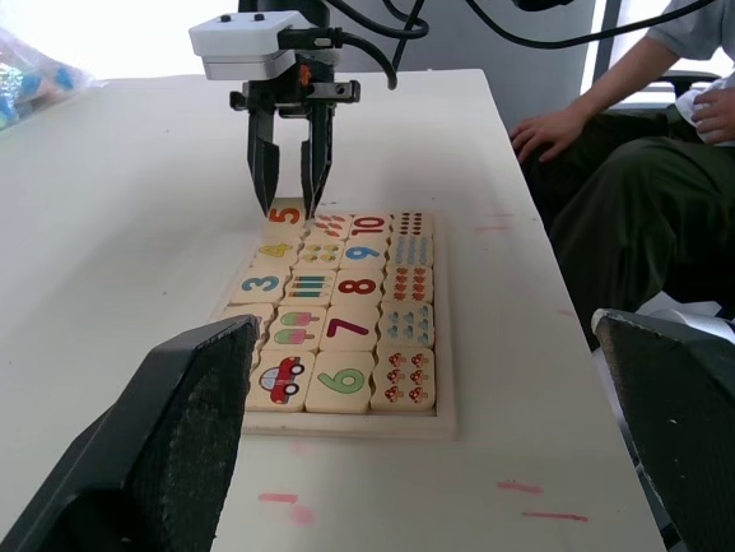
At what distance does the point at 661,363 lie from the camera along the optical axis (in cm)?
7.9

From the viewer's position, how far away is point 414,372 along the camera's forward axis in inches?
9.05

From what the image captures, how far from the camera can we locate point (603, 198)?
0.806 meters

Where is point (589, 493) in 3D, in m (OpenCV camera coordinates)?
(0.081, 0.080, 0.181)

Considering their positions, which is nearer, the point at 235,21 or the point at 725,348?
the point at 725,348

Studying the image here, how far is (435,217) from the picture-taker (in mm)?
362

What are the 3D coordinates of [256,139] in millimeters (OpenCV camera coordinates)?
(-78, -96, 356)

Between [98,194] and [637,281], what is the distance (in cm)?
75.9

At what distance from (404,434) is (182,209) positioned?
0.267m

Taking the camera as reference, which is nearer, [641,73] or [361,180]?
[361,180]

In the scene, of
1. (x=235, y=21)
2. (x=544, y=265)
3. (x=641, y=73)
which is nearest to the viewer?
(x=235, y=21)

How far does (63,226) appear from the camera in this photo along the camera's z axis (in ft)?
1.236

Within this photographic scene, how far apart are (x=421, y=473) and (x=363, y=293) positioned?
11.4 centimetres

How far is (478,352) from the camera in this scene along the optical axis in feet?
0.807

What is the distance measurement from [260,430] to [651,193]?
77.1cm

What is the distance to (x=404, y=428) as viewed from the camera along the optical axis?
0.681 ft

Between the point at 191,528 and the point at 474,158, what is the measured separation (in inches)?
16.91

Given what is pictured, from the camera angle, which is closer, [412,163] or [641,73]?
[412,163]

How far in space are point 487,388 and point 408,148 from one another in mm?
311

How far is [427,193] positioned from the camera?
40.0 cm

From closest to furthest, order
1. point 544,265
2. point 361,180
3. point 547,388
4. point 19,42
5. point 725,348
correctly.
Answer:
point 725,348 < point 547,388 < point 544,265 < point 361,180 < point 19,42

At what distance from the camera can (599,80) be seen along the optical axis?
900 millimetres

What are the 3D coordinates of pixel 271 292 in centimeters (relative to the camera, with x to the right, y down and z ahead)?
(-5.4, 0.9, 28.7)
